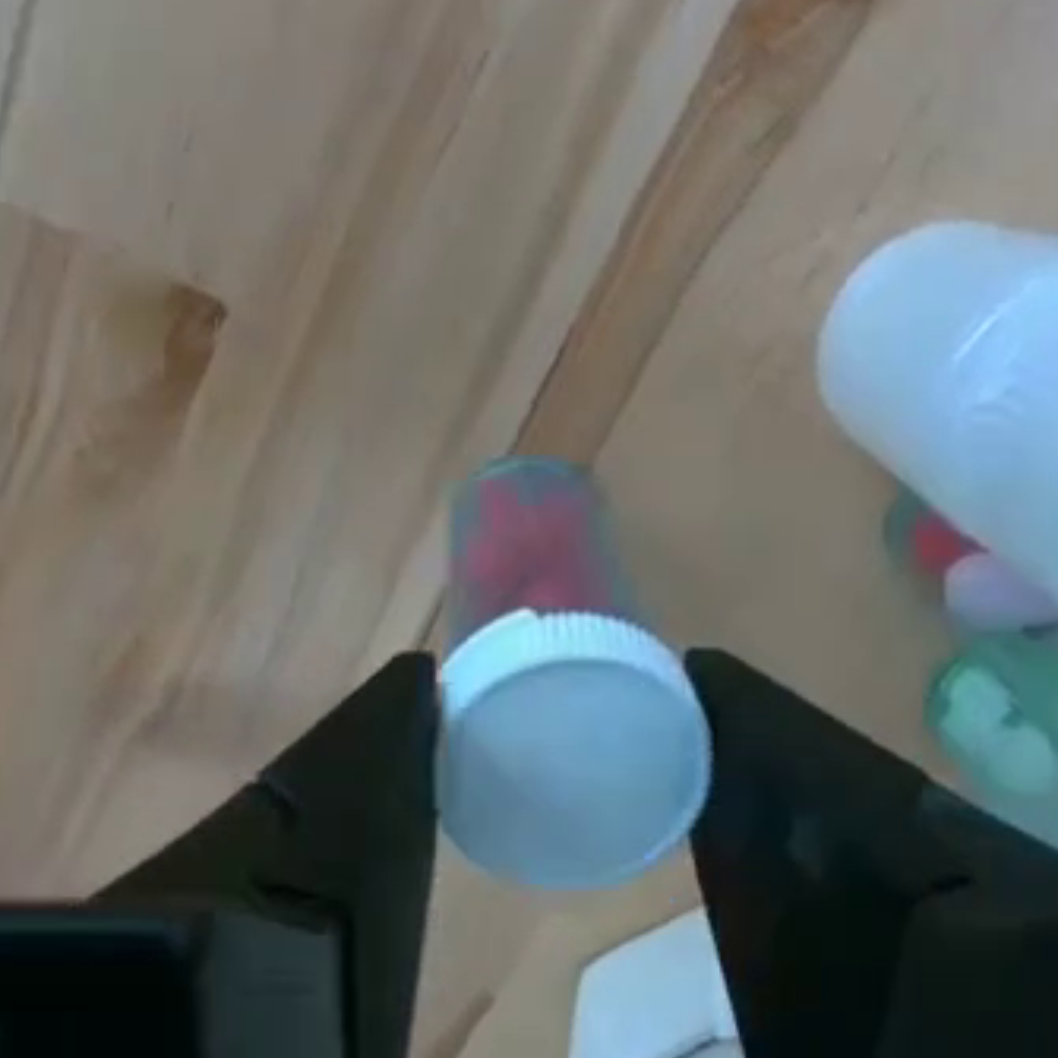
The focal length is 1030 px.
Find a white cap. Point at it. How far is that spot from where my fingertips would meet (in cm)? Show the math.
Where the fingertips would meet: pixel (569, 705), depth ≈ 11.0 cm
White cap: pixel (576, 743), depth ≈ 9.1 cm
Forward = object depth - fingertip depth = 9.1 - 11.0 = -1.9 cm
Right of the fingertips ≈ -0.1 cm
Down from the fingertips ≈ 0.0 cm
Total distance = sqrt(forward^2 + right^2 + down^2) = sqrt((-1.9)^2 + (-0.1)^2 + 0.0^2) = 1.9 cm
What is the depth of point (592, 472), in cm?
16.1
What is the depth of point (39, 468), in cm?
16.0
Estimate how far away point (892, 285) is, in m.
0.139
